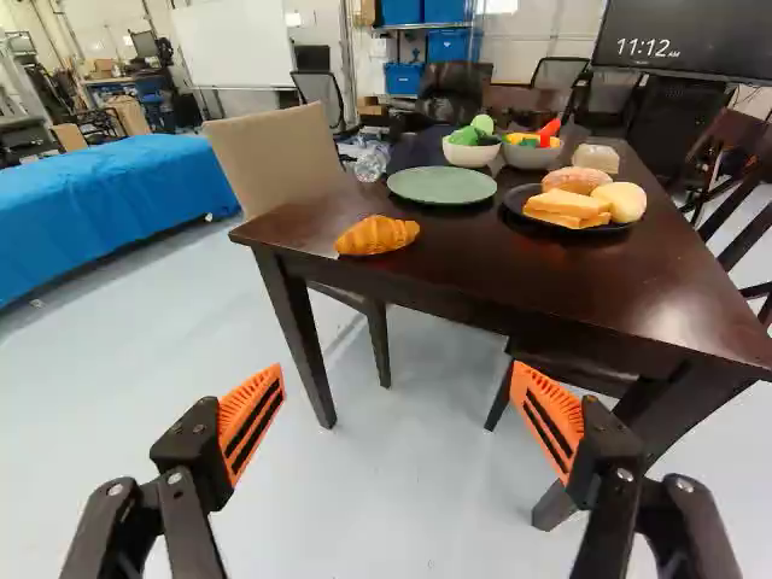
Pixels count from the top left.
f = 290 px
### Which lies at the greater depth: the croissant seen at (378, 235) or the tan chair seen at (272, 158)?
The tan chair.

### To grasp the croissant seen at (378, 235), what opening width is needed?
Roughly 6.2 centimeters.

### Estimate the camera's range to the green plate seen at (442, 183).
Roughly 70.6 centimeters.

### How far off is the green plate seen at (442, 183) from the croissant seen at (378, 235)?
Roughly 35.4 centimeters.

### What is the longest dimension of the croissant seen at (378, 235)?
Roughly 12.6 centimeters.

